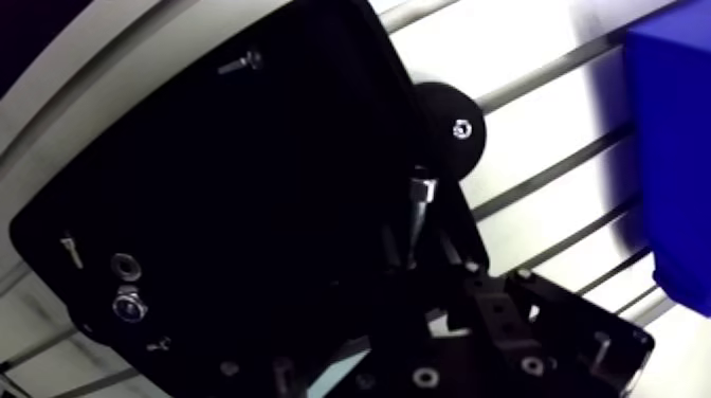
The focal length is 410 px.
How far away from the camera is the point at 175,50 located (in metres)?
0.141

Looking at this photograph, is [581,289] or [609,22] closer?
[609,22]

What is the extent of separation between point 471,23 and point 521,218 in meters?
0.101

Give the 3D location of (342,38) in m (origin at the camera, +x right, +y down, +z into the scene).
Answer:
(0.001, -0.061, 0.141)

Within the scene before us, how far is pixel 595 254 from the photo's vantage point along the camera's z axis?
8.33 inches

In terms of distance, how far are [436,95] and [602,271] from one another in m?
0.171

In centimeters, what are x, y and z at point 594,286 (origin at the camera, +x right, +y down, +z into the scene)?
(16.9, 5.5, 22.9)

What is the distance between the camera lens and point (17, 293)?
19.4cm

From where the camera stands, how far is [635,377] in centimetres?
8.8

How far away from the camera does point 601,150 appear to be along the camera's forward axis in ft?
0.589

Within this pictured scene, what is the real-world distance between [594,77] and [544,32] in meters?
0.037

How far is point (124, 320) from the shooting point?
0.185 meters

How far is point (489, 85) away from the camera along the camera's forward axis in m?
0.159

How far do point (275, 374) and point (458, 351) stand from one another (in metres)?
0.048

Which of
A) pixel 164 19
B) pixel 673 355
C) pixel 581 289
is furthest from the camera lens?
pixel 673 355

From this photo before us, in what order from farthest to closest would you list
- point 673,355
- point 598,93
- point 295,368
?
point 673,355 → point 598,93 → point 295,368

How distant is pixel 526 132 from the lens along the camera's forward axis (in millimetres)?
171

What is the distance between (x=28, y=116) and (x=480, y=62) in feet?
0.673

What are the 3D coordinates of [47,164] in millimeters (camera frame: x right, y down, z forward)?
(-141, -19, 157)

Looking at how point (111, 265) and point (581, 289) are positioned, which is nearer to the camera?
point (111, 265)

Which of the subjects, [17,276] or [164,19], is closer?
[164,19]

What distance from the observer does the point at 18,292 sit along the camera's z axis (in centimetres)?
19.4

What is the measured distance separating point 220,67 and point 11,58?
108mm
